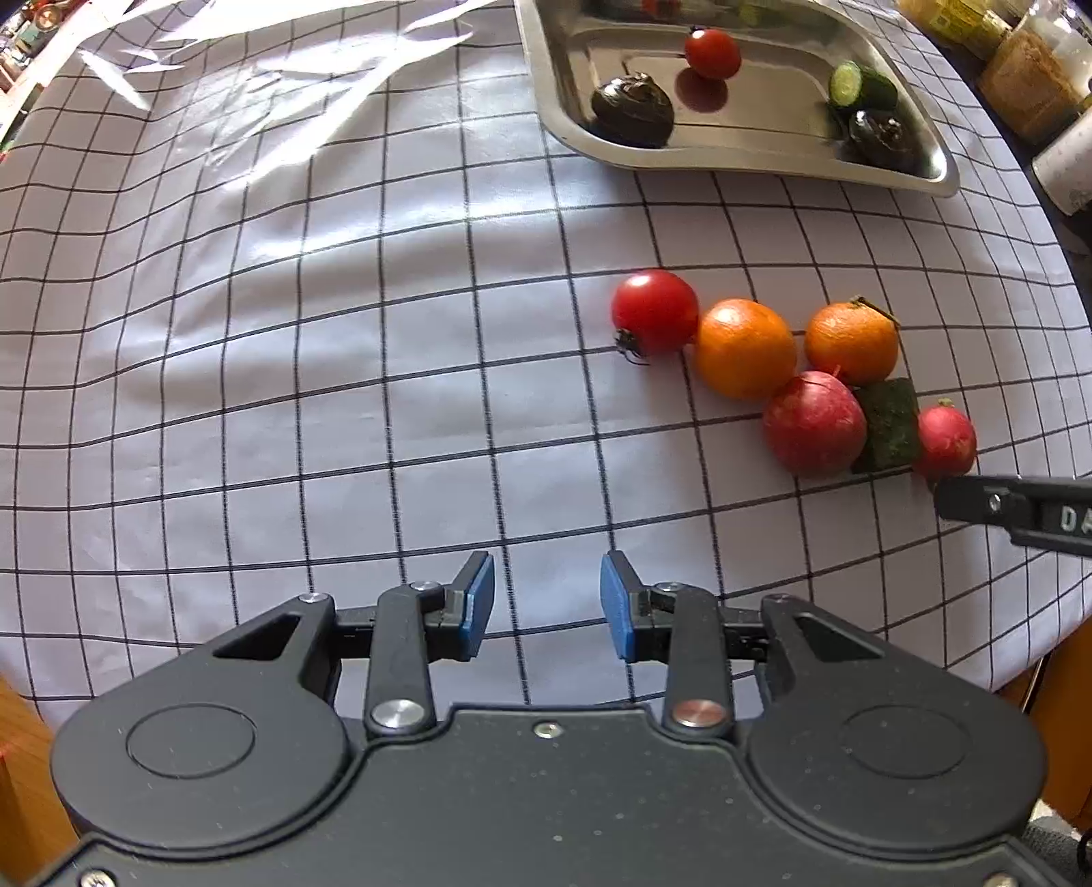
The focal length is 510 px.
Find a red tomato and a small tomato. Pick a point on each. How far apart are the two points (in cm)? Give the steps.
Red tomato: at (654, 311), depth ≈ 18.2 cm
Small tomato: at (712, 52), depth ≈ 21.6 cm
Difference across the image ≈ 18.2 cm
Depth difference = 21.6 - 18.2 = 3.4 cm
Distance = sqrt(difference across the image^2 + depth difference^2) = sqrt(18.2^2 + 3.4^2) = 18.5 cm
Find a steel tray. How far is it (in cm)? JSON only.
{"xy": [751, 163], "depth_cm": 18.8}
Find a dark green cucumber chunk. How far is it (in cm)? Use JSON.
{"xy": [887, 424], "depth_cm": 17.0}
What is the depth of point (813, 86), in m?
0.242
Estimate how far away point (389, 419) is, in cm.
20.0
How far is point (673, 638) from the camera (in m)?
0.083
